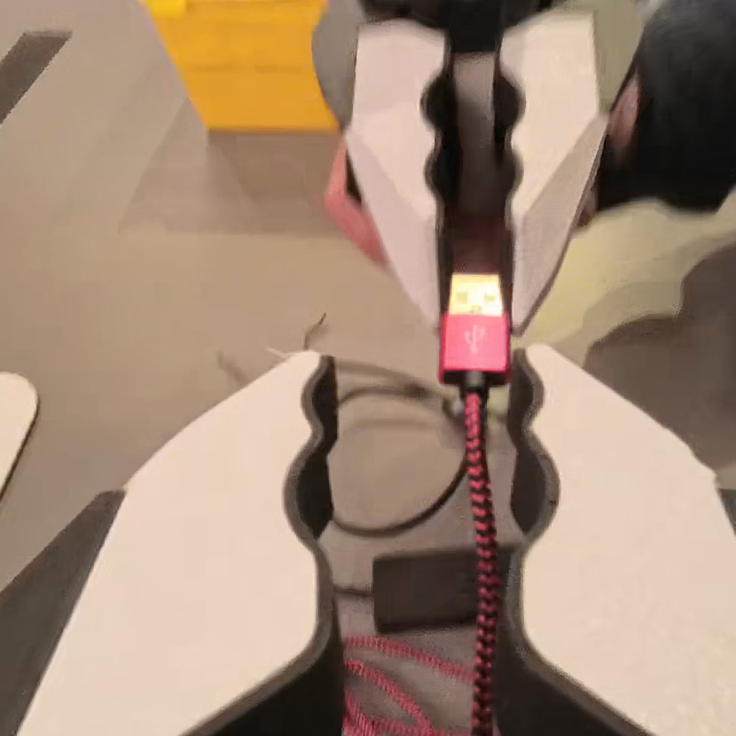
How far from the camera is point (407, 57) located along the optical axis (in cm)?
20.1

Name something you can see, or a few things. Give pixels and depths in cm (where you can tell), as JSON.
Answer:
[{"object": "black hub", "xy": [426, 587], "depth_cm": 30.2}, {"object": "red plug", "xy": [475, 341], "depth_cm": 14.7}, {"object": "looped black cable", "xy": [380, 486]}]

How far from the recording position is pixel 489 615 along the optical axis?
0.13 meters

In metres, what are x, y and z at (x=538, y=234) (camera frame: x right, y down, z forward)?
(0.039, -0.029, 0.160)

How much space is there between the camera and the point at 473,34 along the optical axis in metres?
0.22

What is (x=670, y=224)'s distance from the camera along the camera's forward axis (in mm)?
434

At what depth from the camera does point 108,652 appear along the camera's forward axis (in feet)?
0.24

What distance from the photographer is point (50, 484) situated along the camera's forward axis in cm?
37.0

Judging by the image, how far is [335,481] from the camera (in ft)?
1.14

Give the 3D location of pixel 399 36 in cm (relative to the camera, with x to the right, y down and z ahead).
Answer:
(1.0, -9.2, 20.8)

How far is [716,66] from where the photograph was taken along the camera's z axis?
28.8 centimetres
